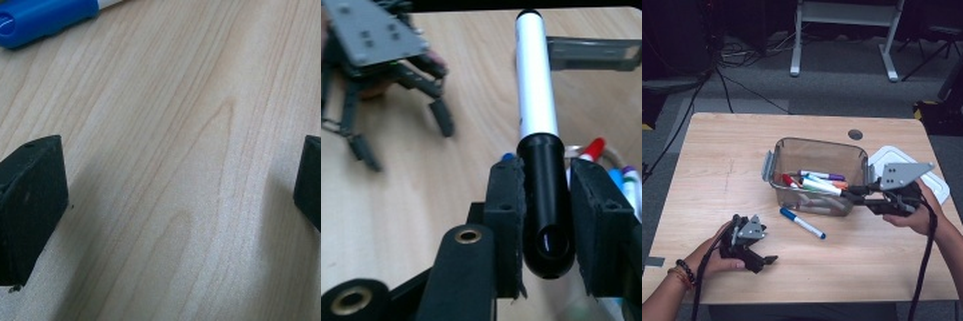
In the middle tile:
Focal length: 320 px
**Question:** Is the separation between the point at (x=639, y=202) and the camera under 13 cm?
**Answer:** no

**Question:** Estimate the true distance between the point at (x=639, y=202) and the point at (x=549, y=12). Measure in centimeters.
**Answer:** 38.6

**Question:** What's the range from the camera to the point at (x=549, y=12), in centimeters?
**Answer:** 54.0

